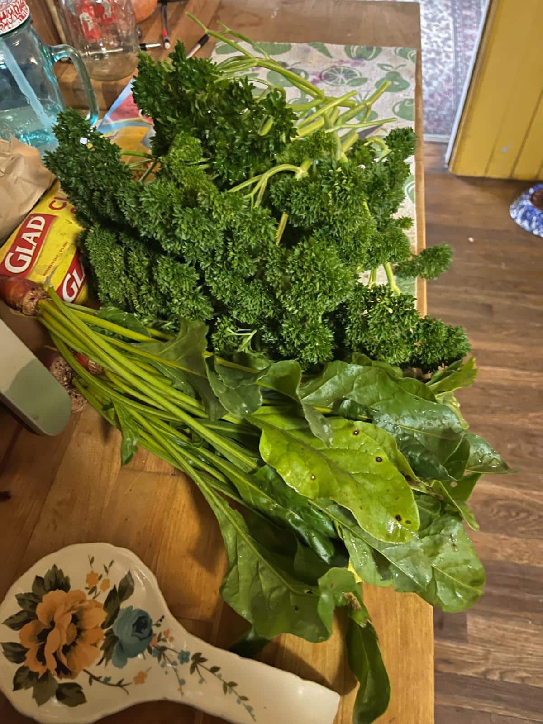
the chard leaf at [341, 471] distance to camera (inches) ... 20
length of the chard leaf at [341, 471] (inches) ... 5
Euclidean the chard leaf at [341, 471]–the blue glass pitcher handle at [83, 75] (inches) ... 20
